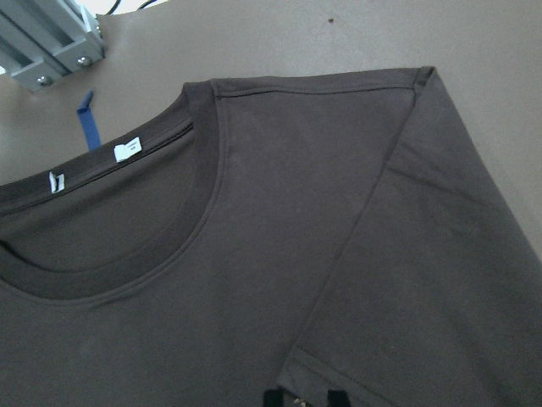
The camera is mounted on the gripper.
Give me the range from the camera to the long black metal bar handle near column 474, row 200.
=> No long black metal bar handle in view
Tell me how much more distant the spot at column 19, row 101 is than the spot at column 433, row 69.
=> Approximately 48 mm
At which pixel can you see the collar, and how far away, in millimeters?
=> column 206, row 170, 254 mm
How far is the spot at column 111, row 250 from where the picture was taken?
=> Approximately 251 mm
